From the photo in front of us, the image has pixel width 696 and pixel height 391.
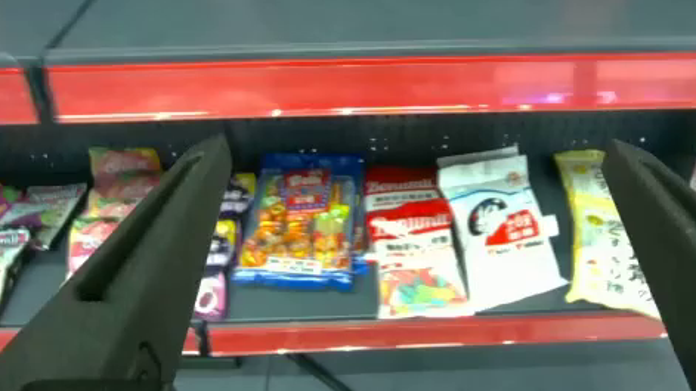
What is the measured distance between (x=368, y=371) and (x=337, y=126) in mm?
496

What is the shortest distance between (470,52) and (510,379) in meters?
0.79

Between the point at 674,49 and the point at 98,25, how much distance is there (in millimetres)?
418

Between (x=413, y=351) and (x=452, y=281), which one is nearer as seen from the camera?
(x=452, y=281)

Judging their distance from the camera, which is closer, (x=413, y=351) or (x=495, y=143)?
(x=495, y=143)

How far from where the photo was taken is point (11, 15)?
15.57 inches

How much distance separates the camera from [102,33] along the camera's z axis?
36.4 cm

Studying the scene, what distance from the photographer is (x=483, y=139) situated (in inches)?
30.43

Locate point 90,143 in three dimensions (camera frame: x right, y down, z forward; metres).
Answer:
(-0.414, -0.084, 0.813)

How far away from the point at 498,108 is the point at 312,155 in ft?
1.55

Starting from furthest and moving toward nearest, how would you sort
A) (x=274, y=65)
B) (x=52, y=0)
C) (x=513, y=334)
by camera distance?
(x=513, y=334) → (x=52, y=0) → (x=274, y=65)

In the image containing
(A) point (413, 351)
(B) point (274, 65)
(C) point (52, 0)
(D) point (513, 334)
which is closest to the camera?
(B) point (274, 65)

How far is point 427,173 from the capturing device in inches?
30.52

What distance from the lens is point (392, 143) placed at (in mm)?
784

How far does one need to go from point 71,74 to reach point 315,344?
1.370 ft

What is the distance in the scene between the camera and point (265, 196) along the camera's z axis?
28.58 inches

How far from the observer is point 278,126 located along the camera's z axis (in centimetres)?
76.7

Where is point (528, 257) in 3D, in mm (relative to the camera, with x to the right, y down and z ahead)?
(245, 85, 642)

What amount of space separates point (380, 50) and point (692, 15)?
0.783 feet

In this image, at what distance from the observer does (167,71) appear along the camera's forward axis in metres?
0.34

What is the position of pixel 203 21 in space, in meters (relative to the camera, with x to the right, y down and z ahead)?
(-0.108, -0.131, 0.368)

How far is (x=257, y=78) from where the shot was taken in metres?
0.34

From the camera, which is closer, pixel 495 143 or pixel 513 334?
pixel 513 334
